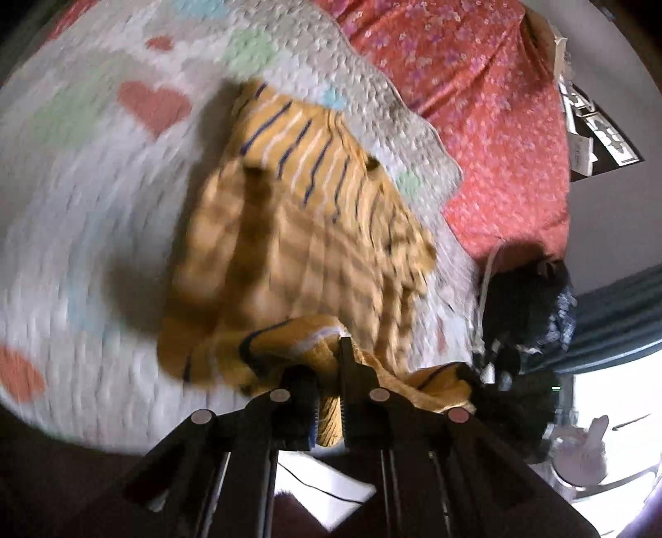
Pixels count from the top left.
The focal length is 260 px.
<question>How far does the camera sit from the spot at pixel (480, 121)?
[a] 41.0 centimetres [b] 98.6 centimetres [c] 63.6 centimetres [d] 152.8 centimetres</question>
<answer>[a] 41.0 centimetres</answer>
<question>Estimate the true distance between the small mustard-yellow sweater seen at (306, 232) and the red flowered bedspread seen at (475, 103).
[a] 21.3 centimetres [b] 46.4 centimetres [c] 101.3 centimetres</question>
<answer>[b] 46.4 centimetres</answer>
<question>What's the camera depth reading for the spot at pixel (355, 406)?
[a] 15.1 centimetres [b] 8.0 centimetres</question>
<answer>[b] 8.0 centimetres</answer>
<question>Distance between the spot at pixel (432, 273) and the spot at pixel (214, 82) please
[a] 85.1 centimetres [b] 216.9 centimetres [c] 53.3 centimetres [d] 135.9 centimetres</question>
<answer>[c] 53.3 centimetres</answer>
